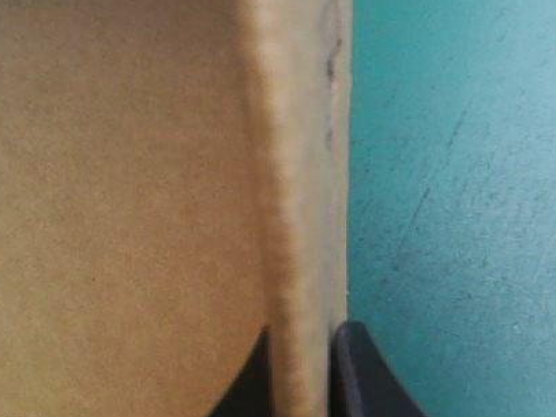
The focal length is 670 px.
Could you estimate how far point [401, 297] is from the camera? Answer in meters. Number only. 0.380
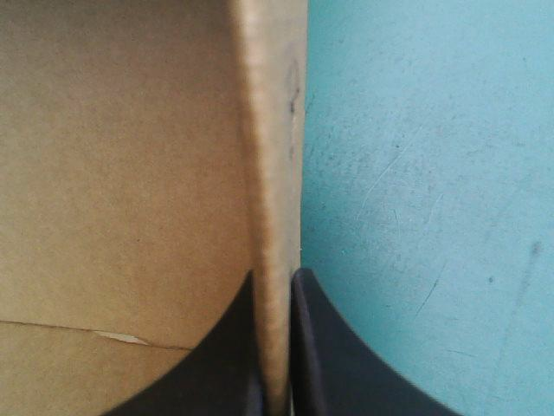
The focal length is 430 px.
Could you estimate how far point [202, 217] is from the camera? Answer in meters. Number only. 0.194
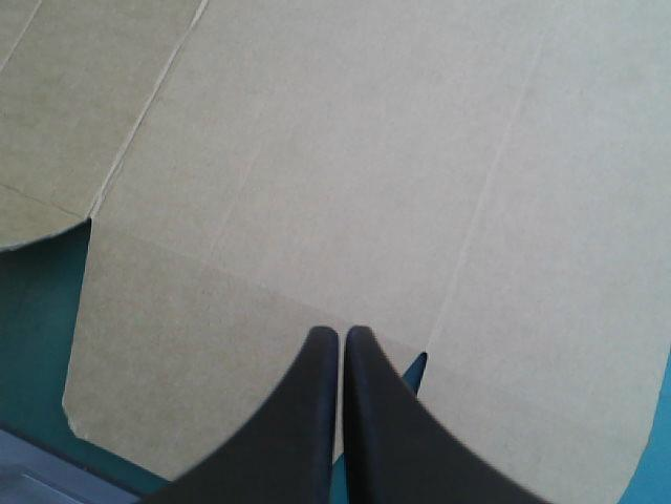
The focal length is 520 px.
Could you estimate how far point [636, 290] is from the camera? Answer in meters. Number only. 0.242
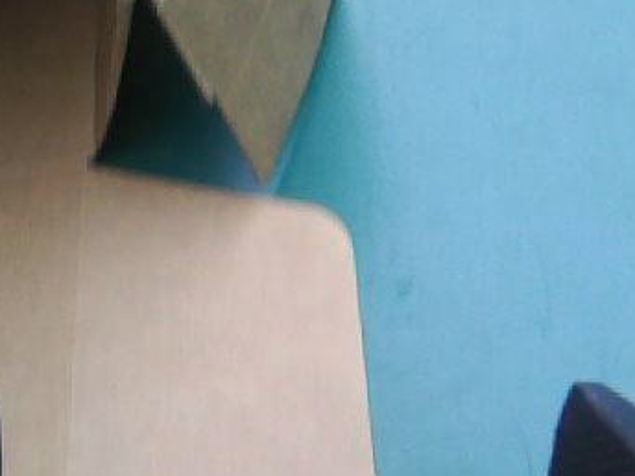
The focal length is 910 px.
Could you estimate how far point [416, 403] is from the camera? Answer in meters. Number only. 0.292
